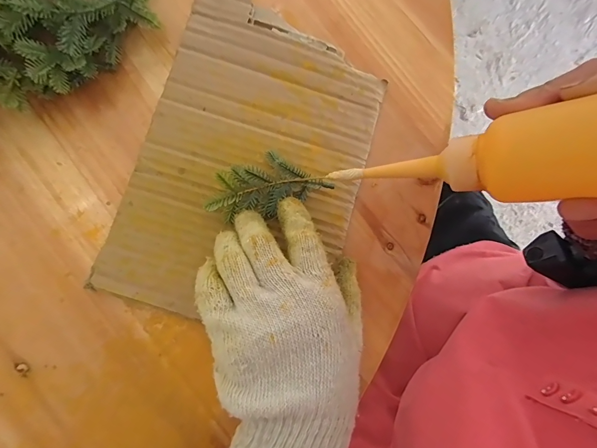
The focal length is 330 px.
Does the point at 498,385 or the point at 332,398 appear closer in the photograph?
the point at 332,398

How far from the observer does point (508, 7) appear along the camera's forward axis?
118.1 cm

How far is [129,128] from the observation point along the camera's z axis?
0.867 feet

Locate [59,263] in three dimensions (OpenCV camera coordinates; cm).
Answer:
(-17.3, 2.9, 24.2)

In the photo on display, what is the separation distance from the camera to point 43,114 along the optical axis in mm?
258

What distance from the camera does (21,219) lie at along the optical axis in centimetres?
24.4

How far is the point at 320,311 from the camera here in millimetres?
190

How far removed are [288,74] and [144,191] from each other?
145 mm

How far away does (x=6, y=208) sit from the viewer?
246 millimetres

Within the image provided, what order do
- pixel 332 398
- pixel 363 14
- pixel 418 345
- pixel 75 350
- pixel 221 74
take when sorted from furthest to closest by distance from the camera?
pixel 418 345 → pixel 363 14 → pixel 221 74 → pixel 75 350 → pixel 332 398

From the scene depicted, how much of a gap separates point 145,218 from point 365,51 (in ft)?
0.746

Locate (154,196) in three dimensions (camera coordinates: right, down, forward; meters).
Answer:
(-0.107, -0.020, 0.249)

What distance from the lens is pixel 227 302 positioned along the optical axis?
19.1cm

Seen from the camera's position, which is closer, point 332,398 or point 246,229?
point 332,398

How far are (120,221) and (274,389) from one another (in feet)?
0.532

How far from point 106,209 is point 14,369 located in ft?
0.409

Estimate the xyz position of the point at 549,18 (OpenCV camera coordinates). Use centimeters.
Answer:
(88.4, -72.3, 117.6)

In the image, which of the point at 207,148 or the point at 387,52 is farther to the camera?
the point at 387,52

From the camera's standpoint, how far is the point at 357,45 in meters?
0.288

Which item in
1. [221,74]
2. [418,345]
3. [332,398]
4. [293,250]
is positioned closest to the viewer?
[332,398]

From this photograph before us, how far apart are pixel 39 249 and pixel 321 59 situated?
0.259 m

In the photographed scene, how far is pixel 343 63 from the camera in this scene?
0.908 feet

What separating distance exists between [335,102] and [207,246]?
15.2cm
